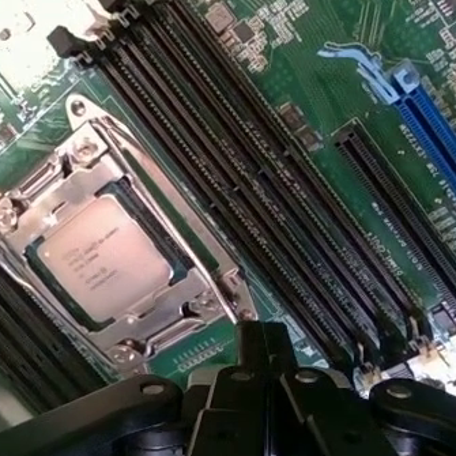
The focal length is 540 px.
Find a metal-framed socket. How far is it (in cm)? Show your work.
Position in the image: (112, 253)
Edges: (37, 165), (184, 337)
Apparent size = √((184 - 37)² + (337 - 165)²) = 226 px
Actual size ≈ 8.2 cm
Depth = focal length × actual size / apparent size = 540 × 8.2 / 226 = 19.6 cm
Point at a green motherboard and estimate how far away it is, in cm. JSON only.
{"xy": [434, 112], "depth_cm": 14.8}
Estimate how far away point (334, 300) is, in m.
0.18
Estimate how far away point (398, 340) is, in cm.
17.6
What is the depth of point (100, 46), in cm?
16.0
